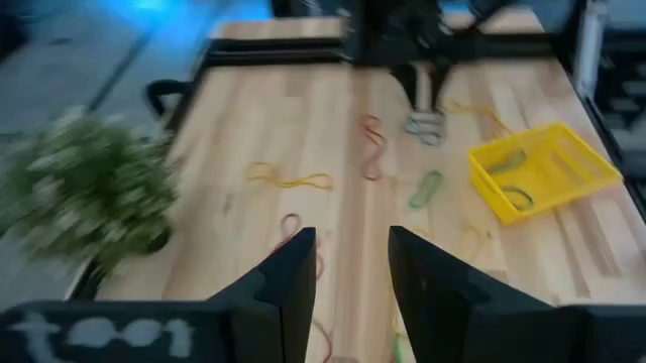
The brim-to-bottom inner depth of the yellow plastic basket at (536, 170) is 5.4cm.
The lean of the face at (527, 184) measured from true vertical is 89°.
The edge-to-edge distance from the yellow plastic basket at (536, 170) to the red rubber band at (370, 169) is 12.0cm.
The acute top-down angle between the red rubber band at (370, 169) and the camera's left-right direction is 88°.
